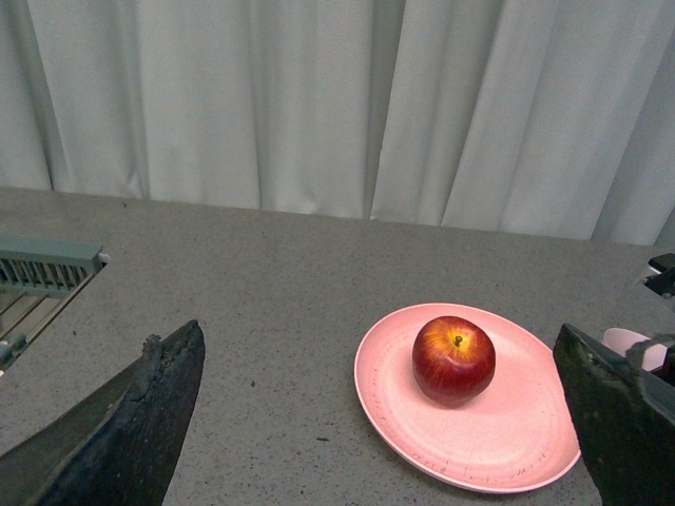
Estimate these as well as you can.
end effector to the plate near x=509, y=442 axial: 17.3 cm
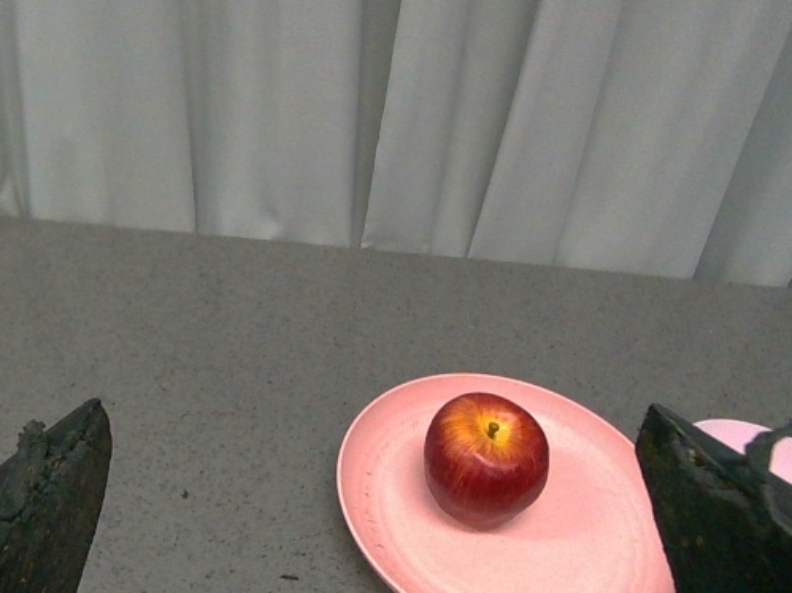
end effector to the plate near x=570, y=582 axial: 17.4 cm
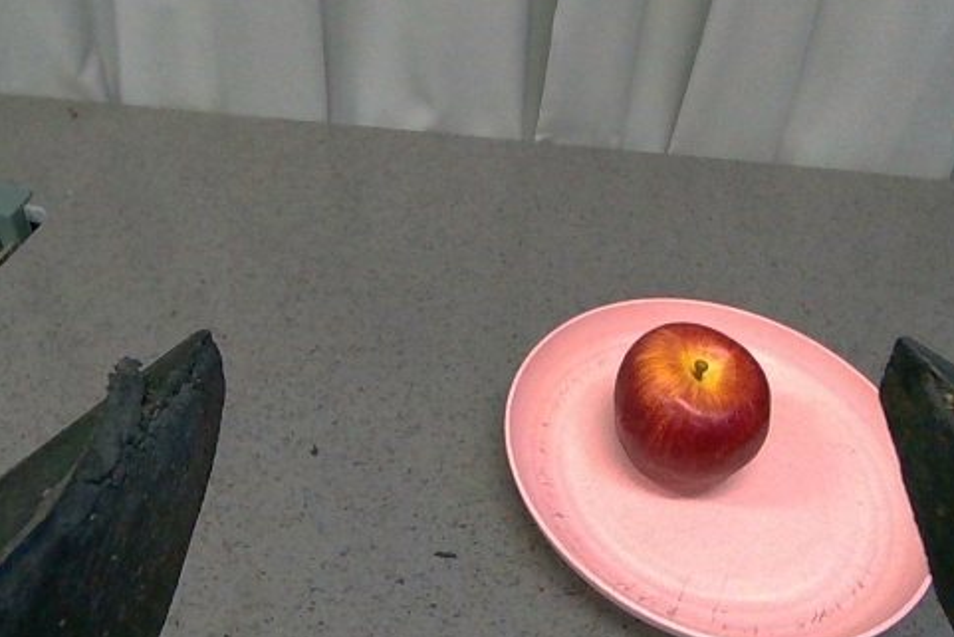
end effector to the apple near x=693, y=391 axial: 21.6 cm
